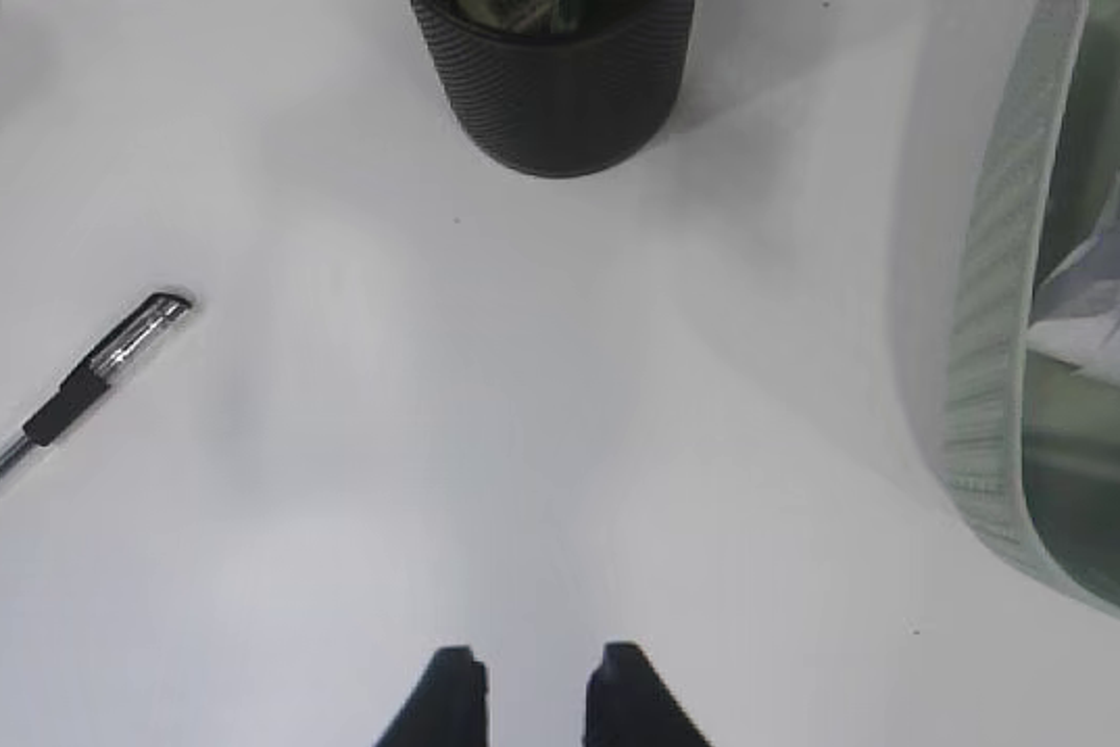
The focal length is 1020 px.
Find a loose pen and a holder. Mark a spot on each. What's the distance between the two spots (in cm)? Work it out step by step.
Loose pen: pixel (71, 401), depth ≈ 34.1 cm
Holder: pixel (557, 94), depth ≈ 26.6 cm
Difference across the image ≈ 17.6 cm
Depth difference = 34.1 - 26.6 = 7.5 cm
Distance = √(difference across the image² + depth difference²) = √(17.6² + 7.5²) = 19.1 cm
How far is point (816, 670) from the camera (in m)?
0.324
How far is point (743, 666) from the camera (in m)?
0.325
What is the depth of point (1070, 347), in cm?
29.6
